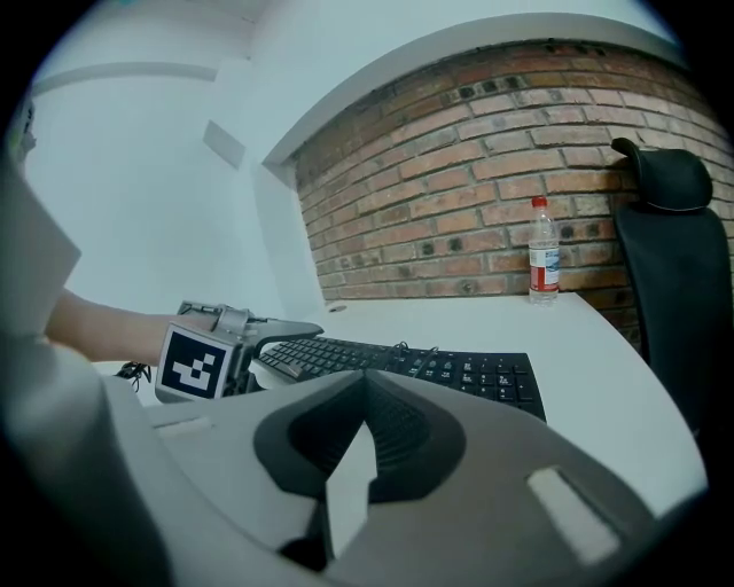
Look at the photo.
<question>Tell me the distance between the camera and the spot at 333,335.
[A] 18.7 inches
[B] 31.8 inches</question>
<answer>[A] 18.7 inches</answer>
<question>Distance of the spot at 404,184 from the lens?
[A] 4.1 inches
[B] 19.2 inches
[C] 6.9 inches
[D] 11.5 inches</question>
<answer>[B] 19.2 inches</answer>
<question>The spot at 483,218 is how far from the spot at 404,184?
[A] 2.1 inches
[B] 10.2 inches
[C] 4.7 inches
[D] 22.4 inches</question>
<answer>[B] 10.2 inches</answer>
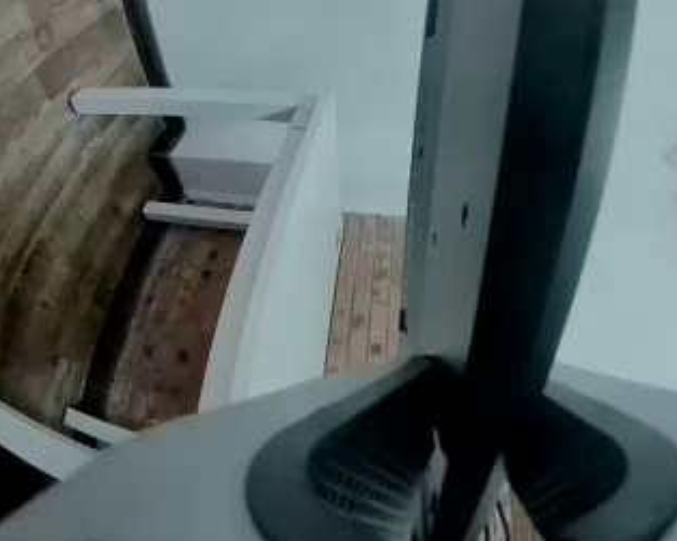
<question>Tell me the distance between the camera and the spot at 356,190.
[A] 38.5 inches
[B] 19.3 inches
[C] 4.9 inches
[D] 9.7 inches</question>
<answer>[A] 38.5 inches</answer>
<question>Distance of the spot at 624,214 from the lens?
[A] 13.5 inches
[B] 33.3 inches
[C] 21.2 inches
[D] 8.6 inches</question>
<answer>[B] 33.3 inches</answer>
<question>The spot at 376,52 is how far from the spot at 624,214?
[A] 6.4 inches
[B] 40.0 inches
[C] 11.8 inches
[D] 21.8 inches</question>
<answer>[B] 40.0 inches</answer>
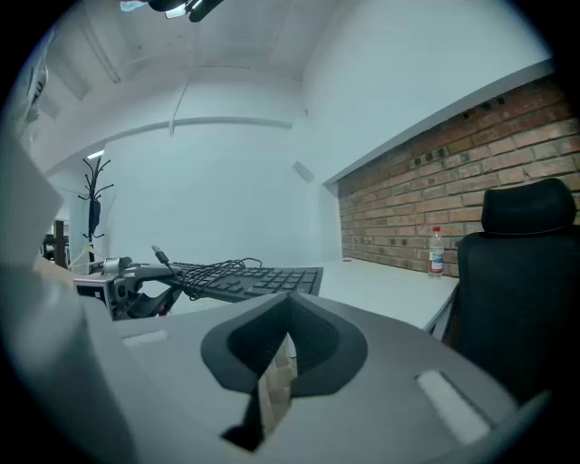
<question>Tell me the distance between the camera and the spot at 371,180.
[A] 20.7 inches
[B] 31.0 inches</question>
<answer>[B] 31.0 inches</answer>
<question>Distance of the spot at 333,111 from the lens?
[A] 62.0 inches
[B] 113.7 inches
[C] 33.8 inches</question>
<answer>[C] 33.8 inches</answer>
<question>The spot at 343,243 is how far from the spot at 371,180?
[A] 29.6 inches
[B] 18.8 inches
[C] 46.5 inches</question>
<answer>[B] 18.8 inches</answer>
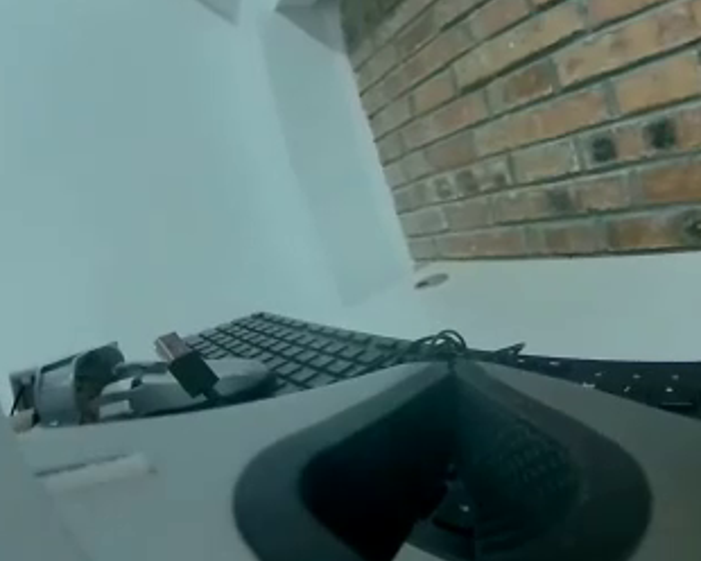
<question>Tell me the distance between the camera and the spot at 487,322.
[A] 16.7 inches
[B] 8.1 inches</question>
<answer>[A] 16.7 inches</answer>
<question>Distance of the spot at 652,150 from the lens?
[A] 11.5 inches
[B] 6.9 inches</question>
<answer>[A] 11.5 inches</answer>
<question>The spot at 487,322 is how far from the spot at 607,98?
[A] 13.6 inches
[B] 7.9 inches</question>
<answer>[A] 13.6 inches</answer>
